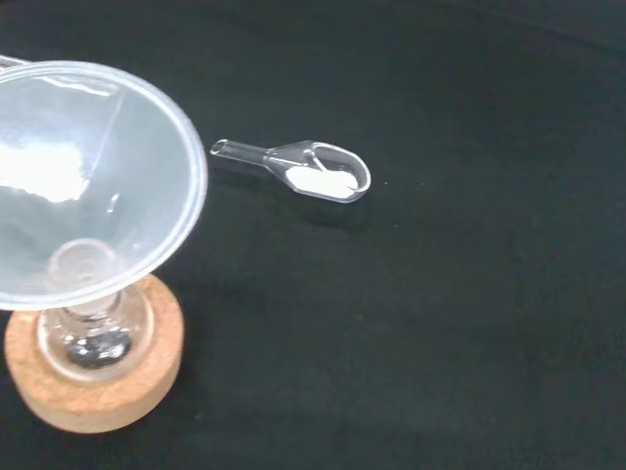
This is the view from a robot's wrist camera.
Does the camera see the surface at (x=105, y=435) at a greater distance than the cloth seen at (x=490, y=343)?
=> no
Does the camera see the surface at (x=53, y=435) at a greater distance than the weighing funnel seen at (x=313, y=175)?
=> no
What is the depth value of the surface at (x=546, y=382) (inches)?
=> Maybe 14.4 in.
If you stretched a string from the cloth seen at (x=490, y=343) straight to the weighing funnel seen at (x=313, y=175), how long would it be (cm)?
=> The distance is about 15.6 cm.
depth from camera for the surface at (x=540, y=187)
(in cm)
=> Looks like 46.1 cm.
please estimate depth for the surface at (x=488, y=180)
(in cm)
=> It's about 45.1 cm away.
